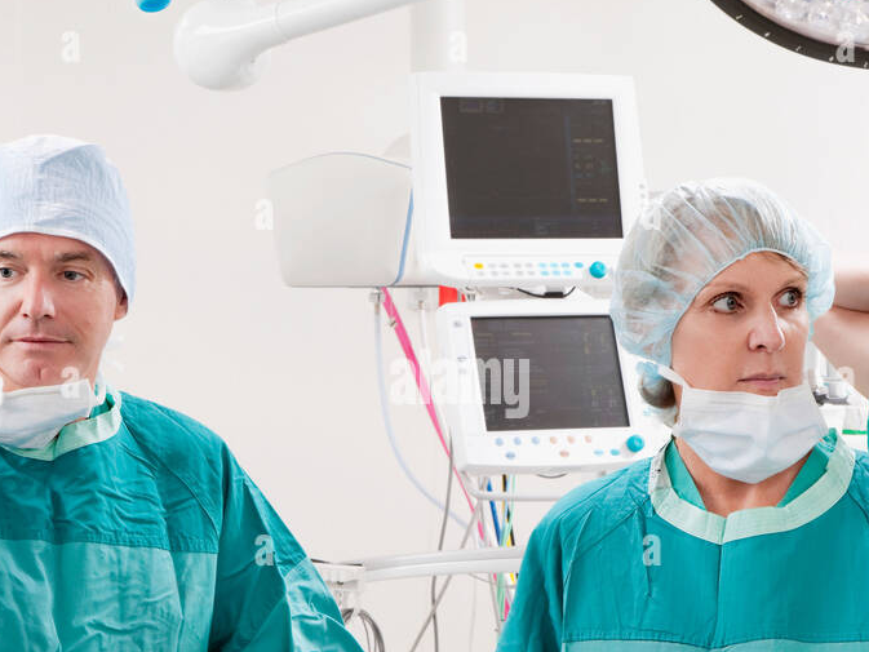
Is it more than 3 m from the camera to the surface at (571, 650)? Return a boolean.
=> false
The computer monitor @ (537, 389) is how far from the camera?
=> 3.5 m
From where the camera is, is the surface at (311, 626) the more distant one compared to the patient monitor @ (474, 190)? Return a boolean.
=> false
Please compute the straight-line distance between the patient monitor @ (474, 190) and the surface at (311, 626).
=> 1.2 m
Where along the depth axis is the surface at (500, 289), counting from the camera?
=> 3.6 m
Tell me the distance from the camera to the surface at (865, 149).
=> 4.4 m
